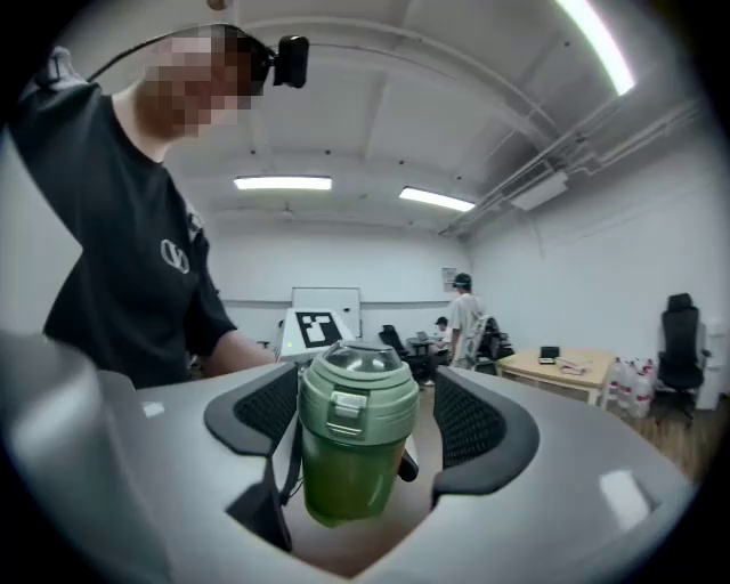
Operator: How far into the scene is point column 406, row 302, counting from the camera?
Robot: 3.60 m
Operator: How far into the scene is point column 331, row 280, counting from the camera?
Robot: 3.33 m
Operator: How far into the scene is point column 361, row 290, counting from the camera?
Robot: 3.41 m
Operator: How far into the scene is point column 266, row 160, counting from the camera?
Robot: 1.98 m
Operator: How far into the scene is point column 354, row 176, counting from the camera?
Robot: 2.59 m
